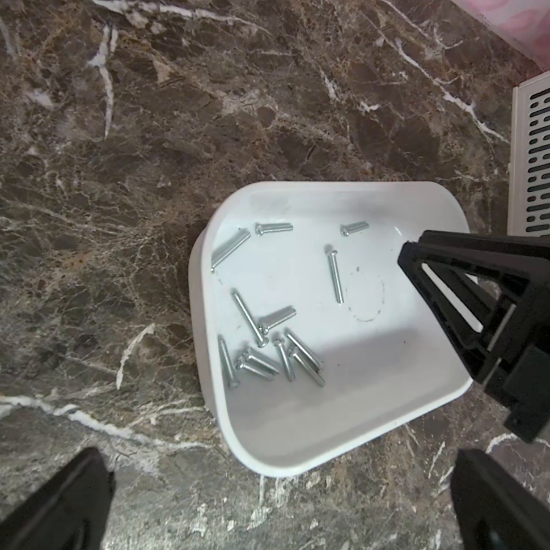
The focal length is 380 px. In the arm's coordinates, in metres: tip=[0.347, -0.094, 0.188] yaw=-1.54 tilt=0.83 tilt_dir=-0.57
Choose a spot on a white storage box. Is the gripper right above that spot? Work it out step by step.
White storage box: pixel (394, 372)
Going straight down, the gripper lands at: (140, 386)
Gap right in the picture ~ 0.211 m
Gap up in the picture ~ -0.002 m
Picture right, in the arm's axes = (cos(yaw), sin(yaw)) = (cos(-1.54), sin(-1.54)) = (0.031, -1.000)
Picture up, in the arm's axes = (-sin(yaw), cos(yaw)) = (1.000, 0.031)
Move = gap right * picture right + gap up * picture up = 0.211 * (0.031, -1.000) + (-0.002) * (1.000, 0.031) = (0.005, -0.211) m
New position = tip + move = (0.347, -0.094) + (0.005, -0.211) = (0.352, -0.305) m
Length of the move = sqrt(0.005**2 + (-0.211)**2) = 0.211 m
Lined up (within 0.02 m)? 0.211 >= 0.02, so no
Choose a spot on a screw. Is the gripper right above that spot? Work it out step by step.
Screw: pixel (330, 251)
Going straight down, the gripper lands at: (140, 386)
Gap right in the picture ~ 0.141 m
Gap up in the picture ~ 0.091 m
Picture right, in the arm's axes = (cos(yaw), sin(yaw)) = (cos(-1.54), sin(-1.54)) = (0.031, -1.000)
Picture up, in the arm's axes = (-sin(yaw), cos(yaw)) = (1.000, 0.031)
Move = gap right * picture right + gap up * picture up = 0.141 * (0.031, -1.000) + 0.091 * (1.000, 0.031) = (0.095, -0.138) m
New position = tip + move = (0.347, -0.094) + (0.095, -0.138) = (0.442, -0.232) m
Length of the move = sqrt(0.095**2 + (-0.138)**2) = 0.168 m
Lined up (within 0.02 m)? 0.168 >= 0.02, so no
